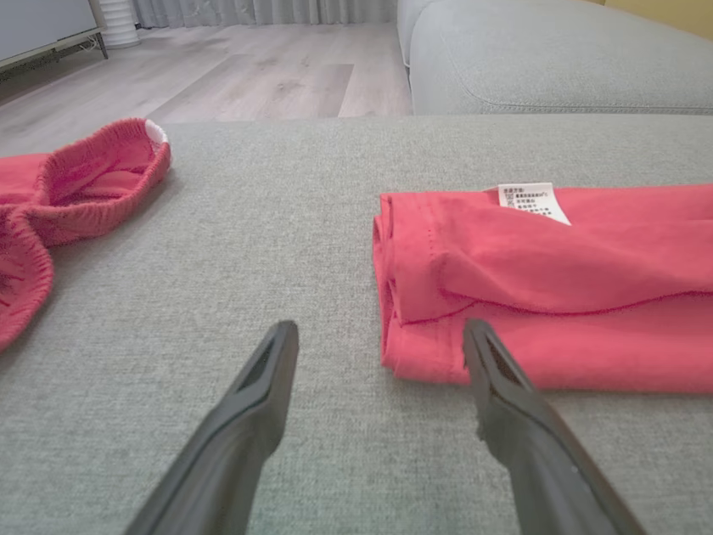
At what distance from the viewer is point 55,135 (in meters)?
1.486

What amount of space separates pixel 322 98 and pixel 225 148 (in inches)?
59.30

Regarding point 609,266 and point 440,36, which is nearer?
point 609,266

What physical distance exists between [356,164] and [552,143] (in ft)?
0.449

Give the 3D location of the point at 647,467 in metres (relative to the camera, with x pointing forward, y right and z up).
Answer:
(0.112, 0.086, -0.059)

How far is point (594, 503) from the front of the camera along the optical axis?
0.057 meters

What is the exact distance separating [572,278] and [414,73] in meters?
1.151

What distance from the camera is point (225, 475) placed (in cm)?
6.5

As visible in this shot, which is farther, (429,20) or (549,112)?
(429,20)

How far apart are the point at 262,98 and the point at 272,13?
199.6cm

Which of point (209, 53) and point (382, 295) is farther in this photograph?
point (209, 53)

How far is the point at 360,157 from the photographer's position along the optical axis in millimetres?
280

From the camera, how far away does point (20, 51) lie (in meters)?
1.902

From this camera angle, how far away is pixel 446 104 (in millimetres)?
645

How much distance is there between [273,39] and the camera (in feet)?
9.196

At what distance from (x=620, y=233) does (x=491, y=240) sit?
0.055m

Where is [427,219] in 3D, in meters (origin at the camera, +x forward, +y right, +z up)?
(0.166, 0.028, 0.019)

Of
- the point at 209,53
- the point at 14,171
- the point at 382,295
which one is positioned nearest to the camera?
the point at 382,295

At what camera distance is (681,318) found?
0.471ft

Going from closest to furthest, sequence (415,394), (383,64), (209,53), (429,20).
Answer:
(415,394), (429,20), (383,64), (209,53)

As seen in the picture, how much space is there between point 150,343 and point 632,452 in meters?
0.170

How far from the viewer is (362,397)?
136mm

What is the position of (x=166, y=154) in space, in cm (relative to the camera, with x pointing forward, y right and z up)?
(25.5, -11.1, 6.6)
